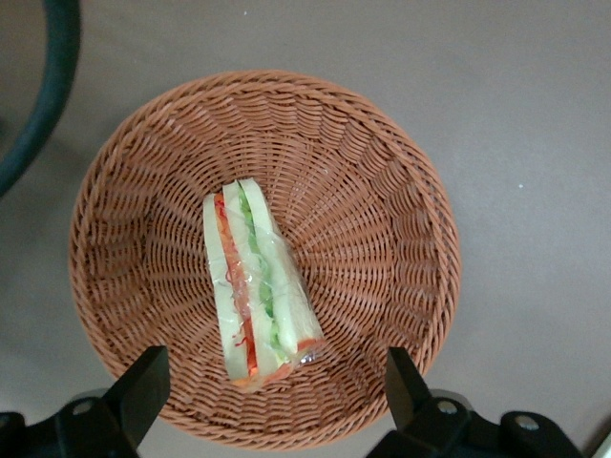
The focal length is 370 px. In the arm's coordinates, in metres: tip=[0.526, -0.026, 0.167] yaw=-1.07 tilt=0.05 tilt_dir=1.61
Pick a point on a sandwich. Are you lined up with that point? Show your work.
Sandwich: pixel (253, 286)
Spot straight below the gripper: (294, 298)
Offset right in the image ≈ -0.027 m
Offset up in the image ≈ 0.008 m
Image right, in the arm's axes = (cos(yaw), sin(yaw)) = (cos(-1.07), sin(-1.07)) = (0.480, -0.877)
Image up, in the arm's axes = (-sin(yaw), cos(yaw)) = (0.877, 0.480)
Move = offset right * image right + offset up * image up = -0.027 * (0.480, -0.877) + 0.008 * (0.877, 0.480) = (-0.006, 0.028) m
New position = tip + move = (0.526, -0.026) + (-0.006, 0.028) = (0.520, 0.002) m
Distance to move = sqrt((-0.006)^2 + 0.028^2) = 0.029 m
Lined up (within 0.02 m)? 0.029 >= 0.02, so no
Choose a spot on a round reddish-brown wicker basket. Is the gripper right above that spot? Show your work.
Round reddish-brown wicker basket: pixel (382, 191)
Spot straight below the gripper: (294, 298)
Offset right in the image ≈ 0.066 m
Offset up in the image ≈ 0.066 m
Image right, in the arm's axes = (cos(yaw), sin(yaw)) = (cos(-1.07), sin(-1.07)) = (0.480, -0.877)
Image up, in the arm's axes = (-sin(yaw), cos(yaw)) = (0.877, 0.480)
Move = offset right * image right + offset up * image up = 0.066 * (0.480, -0.877) + 0.066 * (0.877, 0.480) = (0.090, -0.026) m
New position = tip + move = (0.526, -0.026) + (0.090, -0.026) = (0.616, -0.052) m
Distance to move = sqrt(0.090^2 + (-0.026)^2) = 0.094 m
Lined up (within 0.02 m)? 0.094 >= 0.02, so no
